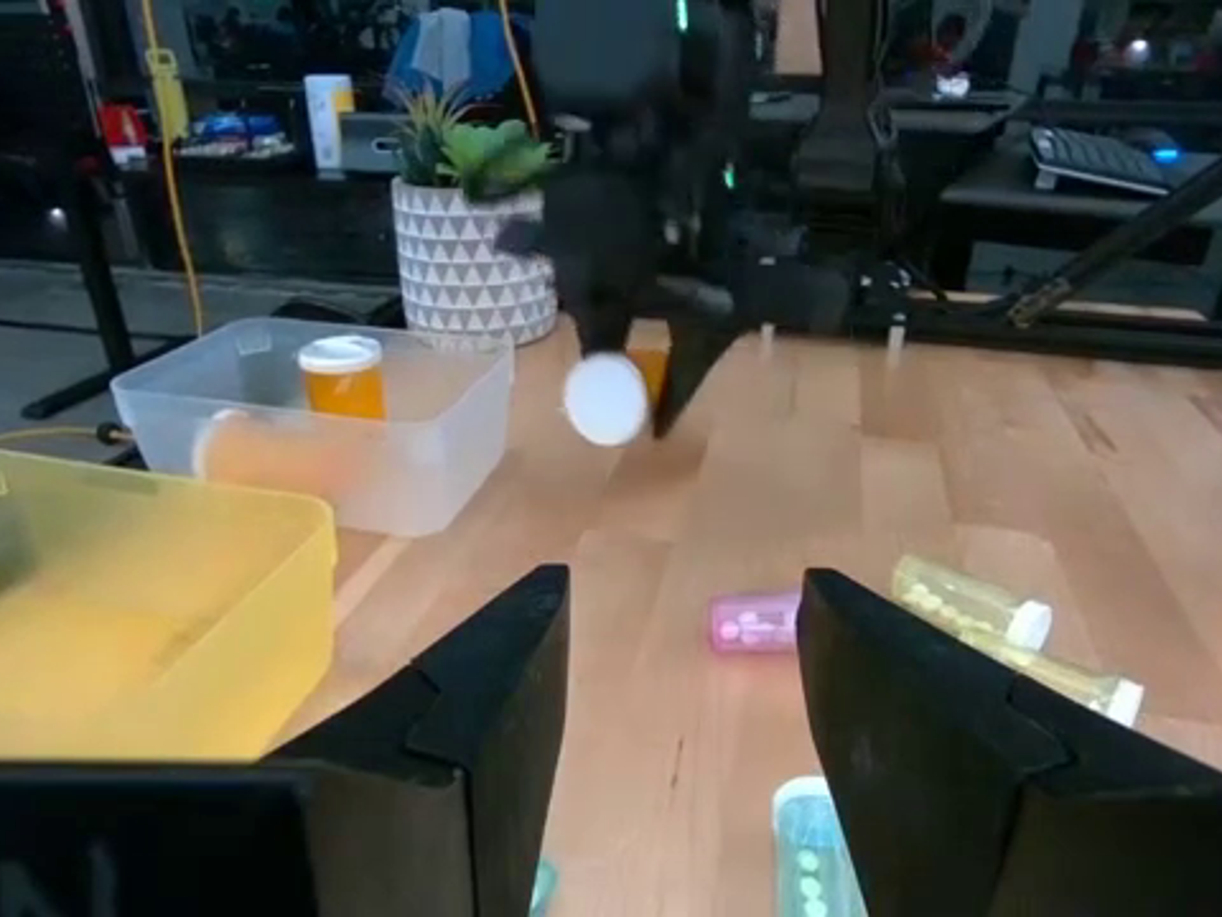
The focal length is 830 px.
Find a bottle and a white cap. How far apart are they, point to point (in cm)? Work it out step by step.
Bottle: at (958, 602), depth ≈ 36.0 cm
White cap: at (609, 403), depth ≈ 38.8 cm
Difference in the image plane ≈ 17.7 cm
Depth difference = 38.8 - 36.0 = 2.8 cm
Total distance = √(difference in the image plane² + depth difference²) = √(17.7² + 2.8²) = 17.9 cm
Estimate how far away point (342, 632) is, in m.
0.349
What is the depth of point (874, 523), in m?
0.438
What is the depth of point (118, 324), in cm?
253.3
